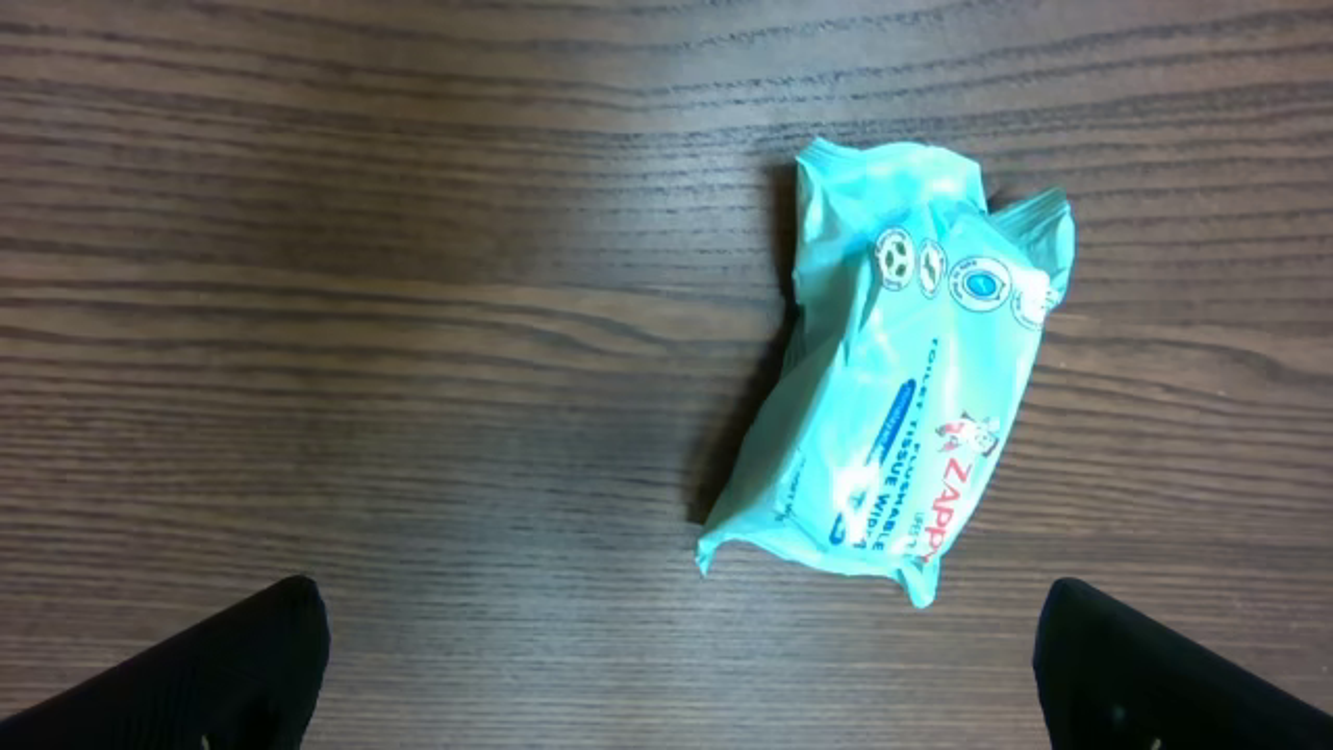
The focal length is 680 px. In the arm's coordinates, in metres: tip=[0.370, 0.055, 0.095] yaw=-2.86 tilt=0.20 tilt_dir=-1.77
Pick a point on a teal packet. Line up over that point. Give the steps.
Teal packet: at (932, 278)
Spot straight below the gripper: (633, 393)
Offset right in the image ≈ 0.069 m
Offset up in the image ≈ 0.037 m
Image right, in the arm's axes = (cos(yaw), sin(yaw)) = (cos(-2.86), sin(-2.86)) = (-0.961, -0.278)
Image up, in the arm's axes = (-sin(yaw), cos(yaw)) = (0.278, -0.961)
Move = offset right × image right + offset up × image up = 0.069 × (-0.961, -0.278) + 0.037 × (0.278, -0.961) = (-0.056, -0.055) m
Target = tip + move = (0.370, 0.055) + (-0.056, -0.055) = (0.314, 0.000) m
Length of the move = √((-0.056)² + (-0.055)²) = 0.078 m
Already lined up (within 0.02 m)? 0.078 ≥ 0.02, so no
